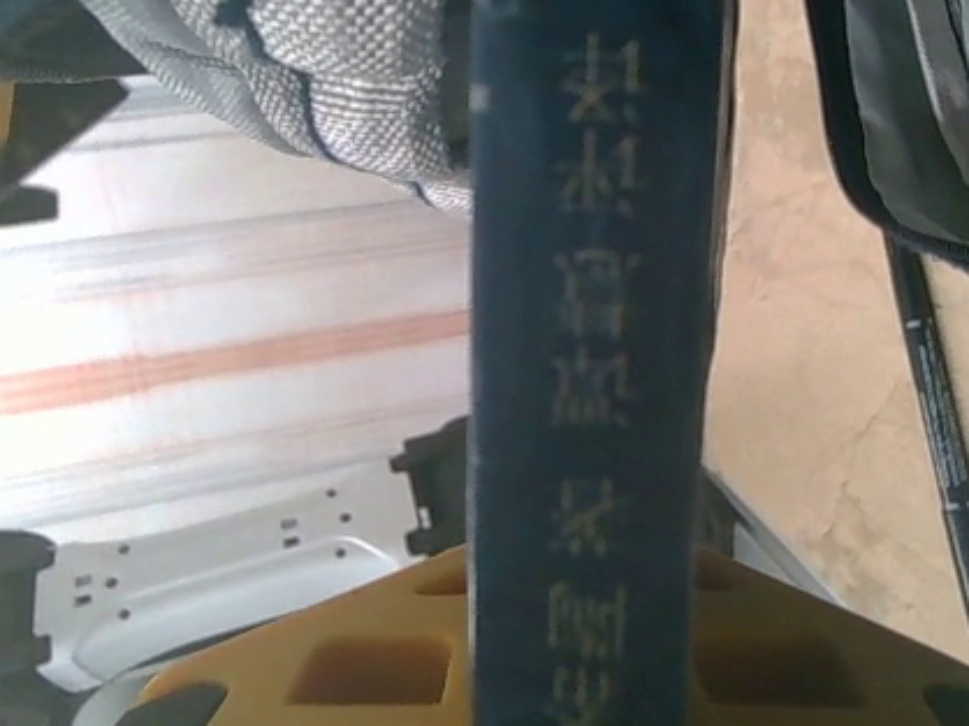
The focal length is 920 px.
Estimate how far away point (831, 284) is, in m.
0.347
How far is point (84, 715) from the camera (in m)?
0.465
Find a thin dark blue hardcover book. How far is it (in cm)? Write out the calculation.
Location: (603, 15)
Endpoints: (474, 298), (715, 298)
Apparent span = 715 − 474 = 241 px
True span ≈ 1.3 cm
Distance = focal length × true span / apparent span = 920 × 1.3 / 241 = 5.0 cm
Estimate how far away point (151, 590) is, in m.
0.462
